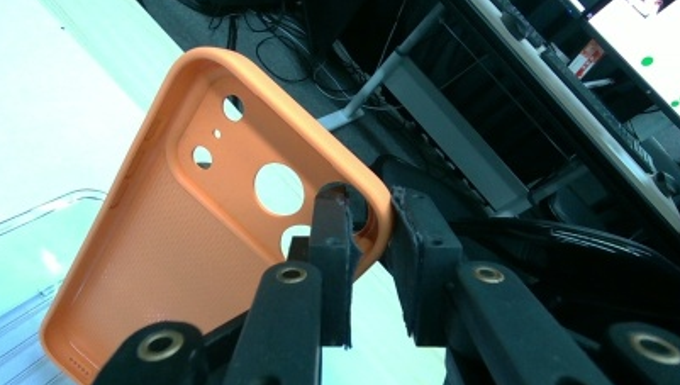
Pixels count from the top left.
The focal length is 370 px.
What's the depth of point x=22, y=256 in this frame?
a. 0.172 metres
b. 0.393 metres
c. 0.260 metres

a. 0.172 metres

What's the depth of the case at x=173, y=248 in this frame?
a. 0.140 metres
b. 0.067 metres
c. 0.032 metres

a. 0.140 metres

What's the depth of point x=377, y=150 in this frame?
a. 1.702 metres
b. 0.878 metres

a. 1.702 metres

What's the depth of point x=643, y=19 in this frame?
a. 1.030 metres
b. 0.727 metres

a. 1.030 metres

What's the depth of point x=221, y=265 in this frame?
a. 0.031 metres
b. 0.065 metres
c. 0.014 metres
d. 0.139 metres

d. 0.139 metres

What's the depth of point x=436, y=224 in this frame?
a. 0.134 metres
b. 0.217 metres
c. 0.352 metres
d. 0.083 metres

d. 0.083 metres

